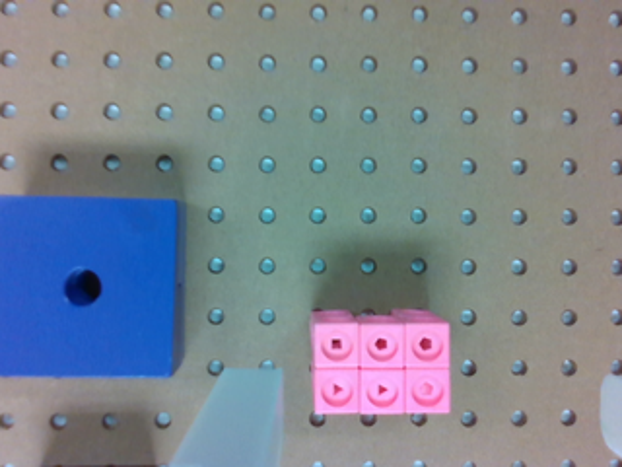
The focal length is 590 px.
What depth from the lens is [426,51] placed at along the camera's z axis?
302 mm

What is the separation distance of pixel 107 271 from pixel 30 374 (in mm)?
56

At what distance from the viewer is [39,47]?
0.295m

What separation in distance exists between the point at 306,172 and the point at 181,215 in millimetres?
65

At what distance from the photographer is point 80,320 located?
0.265m

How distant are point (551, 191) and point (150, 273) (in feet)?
0.660

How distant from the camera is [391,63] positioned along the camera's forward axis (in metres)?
0.301

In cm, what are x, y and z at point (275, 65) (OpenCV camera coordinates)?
(-1.9, -8.4, 30.0)

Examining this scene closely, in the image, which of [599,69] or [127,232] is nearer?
[127,232]

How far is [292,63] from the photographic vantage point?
299 millimetres

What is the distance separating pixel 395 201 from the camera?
30.1 cm

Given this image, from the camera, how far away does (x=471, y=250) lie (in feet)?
0.994

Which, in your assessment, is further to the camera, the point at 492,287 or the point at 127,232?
the point at 492,287

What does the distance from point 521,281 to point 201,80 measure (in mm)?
190

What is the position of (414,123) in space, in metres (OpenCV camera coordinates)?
(0.052, -0.055, 0.302)

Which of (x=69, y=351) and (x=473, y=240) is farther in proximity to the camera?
(x=473, y=240)

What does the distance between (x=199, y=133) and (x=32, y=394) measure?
0.152m

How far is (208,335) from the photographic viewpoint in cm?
29.7

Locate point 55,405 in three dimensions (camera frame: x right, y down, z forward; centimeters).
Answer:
(-12.6, 8.5, 29.5)

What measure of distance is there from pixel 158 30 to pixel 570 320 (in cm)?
25.3

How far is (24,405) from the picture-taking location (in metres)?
0.294
